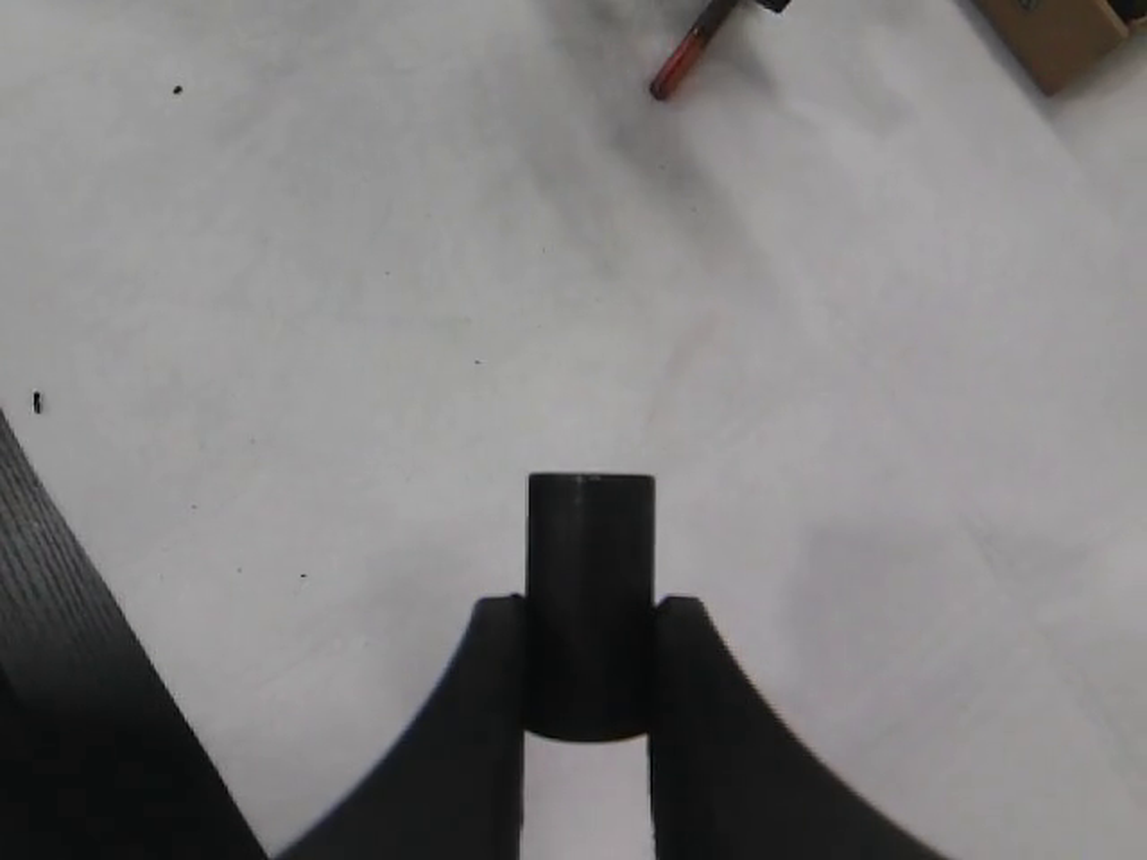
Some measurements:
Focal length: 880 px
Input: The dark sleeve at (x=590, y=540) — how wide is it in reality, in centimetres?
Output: 1.6 centimetres
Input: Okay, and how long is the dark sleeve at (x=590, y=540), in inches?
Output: 1.3 inches
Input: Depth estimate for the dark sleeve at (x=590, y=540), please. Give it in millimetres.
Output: 112 millimetres
